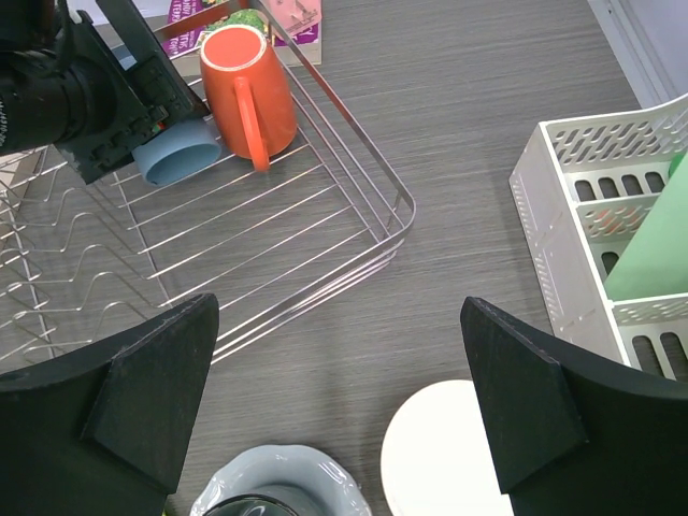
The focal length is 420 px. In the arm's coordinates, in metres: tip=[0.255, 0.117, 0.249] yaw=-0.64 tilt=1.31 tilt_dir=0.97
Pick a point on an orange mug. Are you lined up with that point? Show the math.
Orange mug: at (244, 80)
Where the gripper would land if it went straight down: (374, 392)
Error right in the image ≈ -0.097 m
Error up in the image ≈ 0.234 m
Image right, in the arm's axes = (cos(yaw), sin(yaw)) = (cos(-0.64), sin(-0.64)) = (0.802, -0.597)
Image up, in the arm's axes = (-sin(yaw), cos(yaw)) = (0.597, 0.802)
Move = error right × image right + error up × image up = -0.097 × (0.802, -0.597) + 0.234 × (0.597, 0.802) = (0.062, 0.246) m
Target = tip + move = (0.255, 0.117) + (0.062, 0.246) = (0.317, 0.363) m
Distance to move = √(0.062² + 0.246²) = 0.254 m
Lined up (within 0.02 m)? 0.254 ≥ 0.02, so no
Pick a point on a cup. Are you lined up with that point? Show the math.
Cup: at (185, 139)
Where the gripper would land if it went straight down: (374, 392)
Error right in the image ≈ -0.155 m
Error up in the image ≈ 0.200 m
Image right, in the arm's axes = (cos(yaw), sin(yaw)) = (cos(-0.64), sin(-0.64)) = (0.802, -0.597)
Image up, in the arm's axes = (-sin(yaw), cos(yaw)) = (0.597, 0.802)
Move = error right × image right + error up × image up = -0.155 × (0.802, -0.597) + 0.200 × (0.597, 0.802) = (-0.005, 0.253) m
Target = tip + move = (0.255, 0.117) + (-0.005, 0.253) = (0.250, 0.370) m
Distance to move = √((-0.005)² + 0.253²) = 0.253 m
Lined up (within 0.02 m)? 0.253 ≥ 0.02, so no
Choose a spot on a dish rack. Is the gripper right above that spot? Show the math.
Dish rack: at (101, 255)
Where the gripper would land if it went straight down: (374, 392)
Error right in the image ≈ -0.280 m
Error up in the image ≈ 0.135 m
Image right, in the arm's axes = (cos(yaw), sin(yaw)) = (cos(-0.64), sin(-0.64)) = (0.802, -0.597)
Image up, in the arm's axes = (-sin(yaw), cos(yaw)) = (0.597, 0.802)
Move = error right × image right + error up × image up = -0.280 × (0.802, -0.597) + 0.135 × (0.597, 0.802) = (-0.144, 0.275) m
Target = tip + move = (0.255, 0.117) + (-0.144, 0.275) = (0.111, 0.392) m
Distance to move = √((-0.144)² + 0.275²) = 0.310 m
Lined up (within 0.02 m)? 0.310 ≥ 0.02, so no
